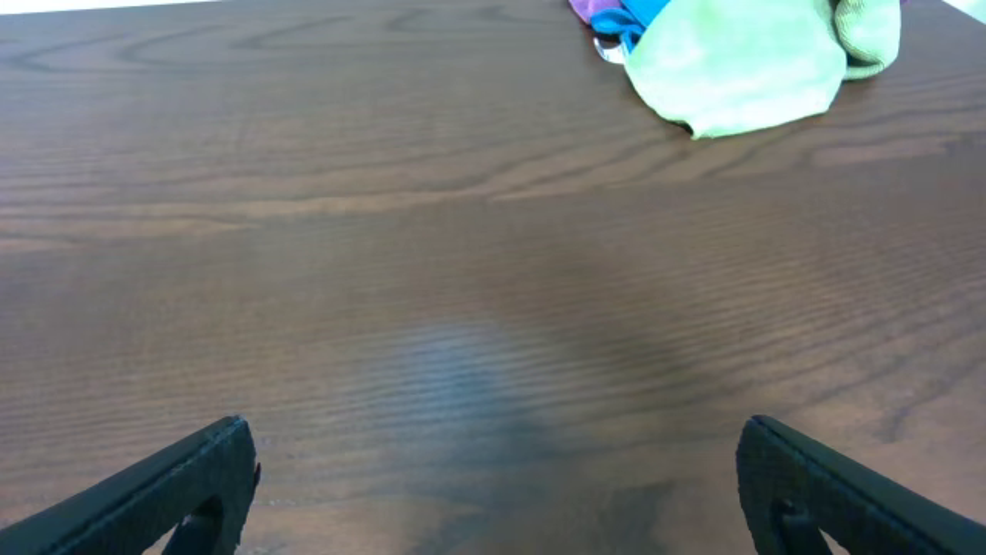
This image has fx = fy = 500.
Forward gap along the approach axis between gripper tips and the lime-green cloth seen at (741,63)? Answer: 13.7 in
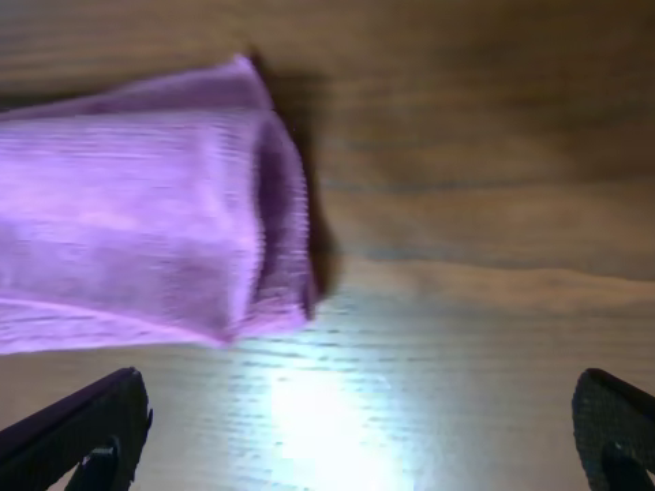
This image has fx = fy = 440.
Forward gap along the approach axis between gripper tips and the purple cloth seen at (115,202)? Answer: 3.2 in
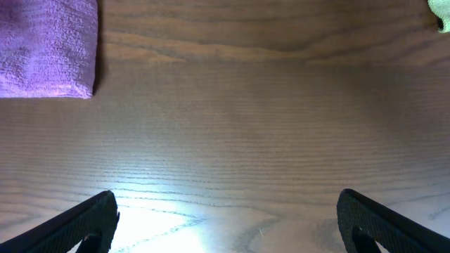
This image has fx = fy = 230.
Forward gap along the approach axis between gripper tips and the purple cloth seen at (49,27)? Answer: 6.8 in
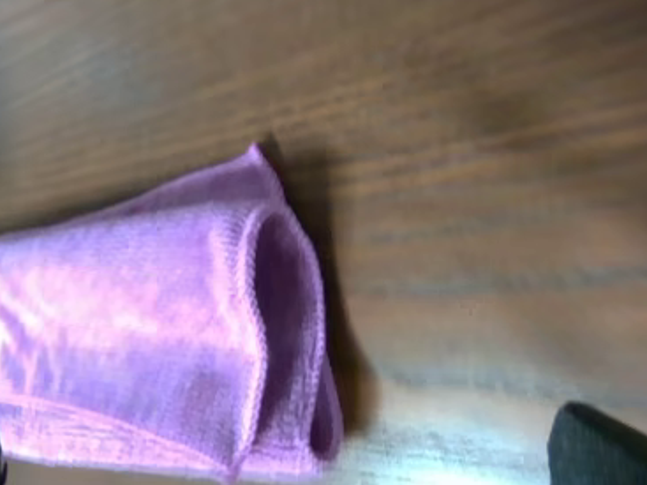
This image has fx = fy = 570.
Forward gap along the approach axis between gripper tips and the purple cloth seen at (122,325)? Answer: 4.3 in
